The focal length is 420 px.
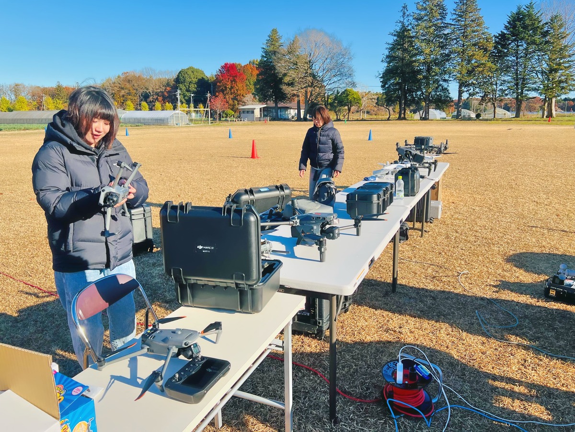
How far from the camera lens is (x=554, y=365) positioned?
9.64 ft

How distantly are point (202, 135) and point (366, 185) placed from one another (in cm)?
2598

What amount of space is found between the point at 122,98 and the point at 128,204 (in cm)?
8089

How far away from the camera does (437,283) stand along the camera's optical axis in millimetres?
4395

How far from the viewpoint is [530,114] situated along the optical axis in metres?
54.9

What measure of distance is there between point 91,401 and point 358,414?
1796 millimetres

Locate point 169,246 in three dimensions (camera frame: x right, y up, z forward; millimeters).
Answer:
(-513, -133, 1812)

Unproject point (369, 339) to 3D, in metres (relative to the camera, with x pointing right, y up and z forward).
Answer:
(0.66, -0.99, 3.35)

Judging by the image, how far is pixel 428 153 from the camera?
794cm

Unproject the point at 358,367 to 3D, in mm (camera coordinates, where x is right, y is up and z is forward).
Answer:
(507, -1088, 2980)

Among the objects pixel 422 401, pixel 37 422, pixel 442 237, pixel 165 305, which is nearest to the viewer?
pixel 37 422

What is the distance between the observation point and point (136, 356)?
1612 mm

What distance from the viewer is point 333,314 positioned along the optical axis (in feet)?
7.29

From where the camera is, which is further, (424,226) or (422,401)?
(424,226)

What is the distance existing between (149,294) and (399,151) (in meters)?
4.44

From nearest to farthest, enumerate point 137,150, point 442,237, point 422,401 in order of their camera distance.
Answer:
point 422,401 → point 442,237 → point 137,150

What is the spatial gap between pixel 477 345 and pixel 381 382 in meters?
0.95

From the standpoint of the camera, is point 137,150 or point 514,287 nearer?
point 514,287

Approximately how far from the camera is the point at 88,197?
6.30 ft

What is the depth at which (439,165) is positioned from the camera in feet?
22.1

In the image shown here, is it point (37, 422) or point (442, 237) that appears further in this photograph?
point (442, 237)

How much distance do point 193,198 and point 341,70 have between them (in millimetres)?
52478

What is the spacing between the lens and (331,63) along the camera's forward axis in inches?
2196
